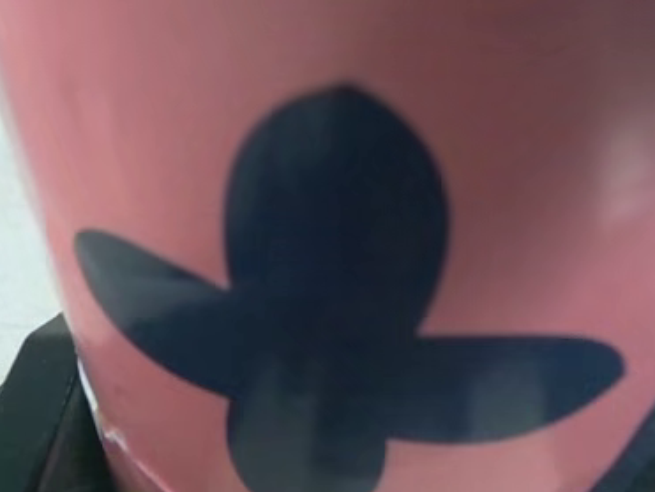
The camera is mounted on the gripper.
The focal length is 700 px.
Measured from the camera, the spot at pixel column 62, row 438 sits behind the spot at pixel column 449, row 11 by 2 cm.
The distance between the lens and the spot at pixel column 165, row 461 is 5 cm.
In camera coordinates, the spot at pixel column 105, row 134 has a depth of 5 cm.
From the lens, the spot at pixel column 90, row 80 is about 5 cm away.
